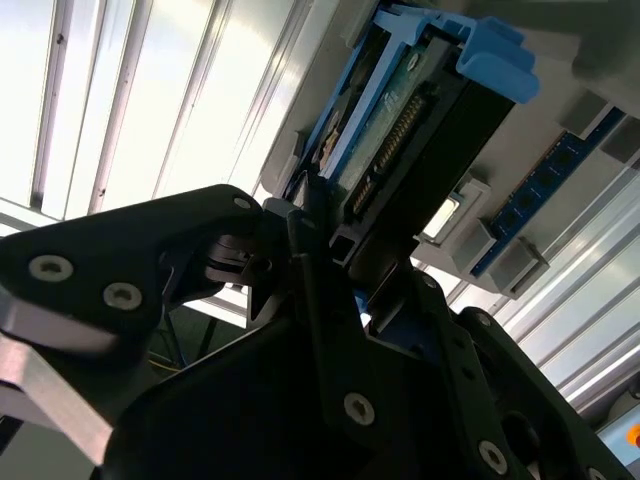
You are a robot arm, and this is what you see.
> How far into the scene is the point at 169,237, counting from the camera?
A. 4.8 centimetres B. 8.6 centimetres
B
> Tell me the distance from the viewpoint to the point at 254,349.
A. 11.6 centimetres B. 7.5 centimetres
B
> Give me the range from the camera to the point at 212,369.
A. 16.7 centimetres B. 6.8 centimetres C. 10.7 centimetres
B
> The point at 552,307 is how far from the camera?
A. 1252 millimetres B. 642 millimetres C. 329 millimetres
C
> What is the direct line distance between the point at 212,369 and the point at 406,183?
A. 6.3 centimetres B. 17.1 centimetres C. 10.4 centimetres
A
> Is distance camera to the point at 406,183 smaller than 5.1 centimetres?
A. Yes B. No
B
